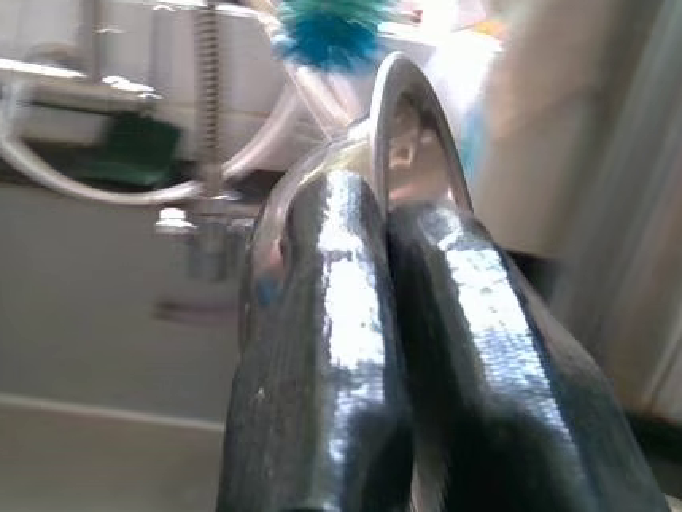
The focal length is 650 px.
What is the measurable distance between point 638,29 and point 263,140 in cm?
26.0

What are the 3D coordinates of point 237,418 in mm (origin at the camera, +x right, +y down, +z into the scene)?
(-10, 15, 59)

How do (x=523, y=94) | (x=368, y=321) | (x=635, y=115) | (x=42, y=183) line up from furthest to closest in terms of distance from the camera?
(x=42, y=183) > (x=523, y=94) > (x=635, y=115) > (x=368, y=321)

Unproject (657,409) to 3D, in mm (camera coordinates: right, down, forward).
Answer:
(154, 74, 331)

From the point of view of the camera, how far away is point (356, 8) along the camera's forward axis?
1.067 ft

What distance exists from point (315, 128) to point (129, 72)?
0.480 ft

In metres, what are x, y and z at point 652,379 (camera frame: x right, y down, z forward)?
(0.151, 0.059, 0.328)

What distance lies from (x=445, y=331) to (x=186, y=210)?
31.0 centimetres

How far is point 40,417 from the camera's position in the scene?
55.4cm

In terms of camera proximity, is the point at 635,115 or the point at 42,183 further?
the point at 42,183

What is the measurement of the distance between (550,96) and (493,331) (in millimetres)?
331

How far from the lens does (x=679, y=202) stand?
0.957 ft

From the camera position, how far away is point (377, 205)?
8.2 cm

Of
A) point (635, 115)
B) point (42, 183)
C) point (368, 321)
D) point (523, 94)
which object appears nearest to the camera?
point (368, 321)

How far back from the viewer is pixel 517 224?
15.97 inches

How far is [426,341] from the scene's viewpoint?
67 mm

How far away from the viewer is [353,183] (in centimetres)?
8.3

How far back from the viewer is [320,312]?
0.202 ft

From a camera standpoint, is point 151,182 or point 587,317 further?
point 151,182

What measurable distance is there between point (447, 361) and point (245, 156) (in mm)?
423

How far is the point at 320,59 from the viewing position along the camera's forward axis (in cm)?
34.5

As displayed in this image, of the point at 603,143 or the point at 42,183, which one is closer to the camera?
the point at 603,143

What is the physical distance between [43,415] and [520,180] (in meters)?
0.445
